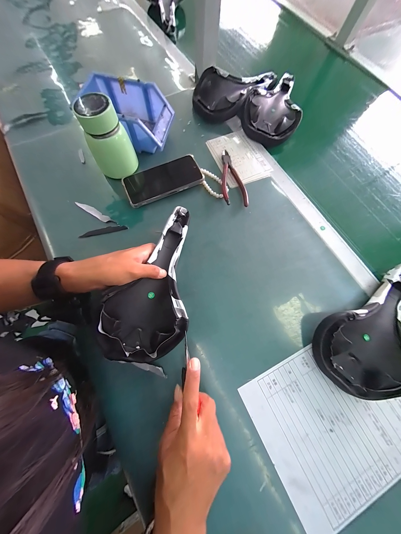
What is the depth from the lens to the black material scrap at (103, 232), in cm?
34.9
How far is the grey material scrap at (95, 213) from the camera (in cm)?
35.9
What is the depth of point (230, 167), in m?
0.383
